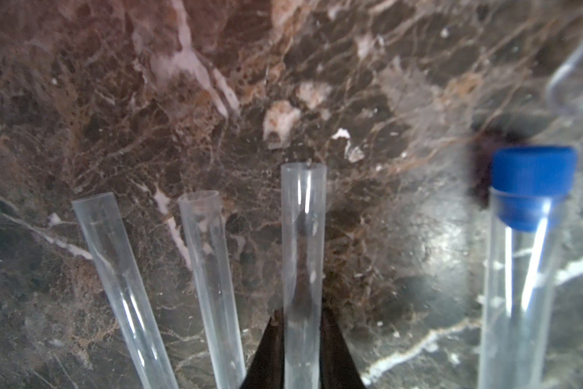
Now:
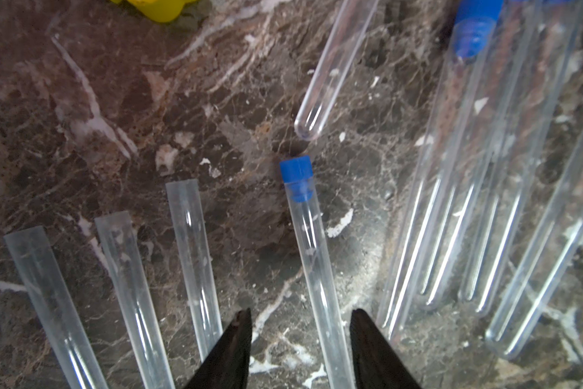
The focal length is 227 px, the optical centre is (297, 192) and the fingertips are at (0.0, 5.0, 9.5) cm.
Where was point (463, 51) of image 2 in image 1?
out of view
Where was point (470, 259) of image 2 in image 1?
out of view
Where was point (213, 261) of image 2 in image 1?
[325, 280]
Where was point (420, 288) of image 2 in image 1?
out of view
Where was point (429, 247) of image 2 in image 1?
out of view
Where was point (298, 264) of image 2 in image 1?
[461, 314]
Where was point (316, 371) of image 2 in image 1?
out of view
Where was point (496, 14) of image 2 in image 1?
out of view
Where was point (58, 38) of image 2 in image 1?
out of view
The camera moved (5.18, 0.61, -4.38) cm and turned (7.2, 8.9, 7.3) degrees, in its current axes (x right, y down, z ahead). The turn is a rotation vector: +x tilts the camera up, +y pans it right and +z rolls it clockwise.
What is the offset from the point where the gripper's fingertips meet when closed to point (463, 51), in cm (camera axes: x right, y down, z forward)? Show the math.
In image 1: out of view, so can't triangulate
Estimated depth ~ 10.1 cm
Right of the camera ~ 7.4 cm
Down from the camera ~ -5.9 cm
Offset = (right, down, depth) - fingertips = (7.4, -5.9, 10.1) - (0.0, 5.0, 9.5) = (7.4, -10.9, 0.6) cm
Between the fingers? no
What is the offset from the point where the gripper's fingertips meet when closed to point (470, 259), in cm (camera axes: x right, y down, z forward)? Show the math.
In image 1: out of view, so can't triangulate
Estimated depth ~ 12.1 cm
Right of the camera ~ 9.3 cm
Down from the camera ~ 3.4 cm
Offset = (right, down, depth) - fingertips = (9.3, 3.4, 12.1) - (0.0, 5.0, 9.5) = (9.3, -1.6, 2.6) cm
Between the fingers? no
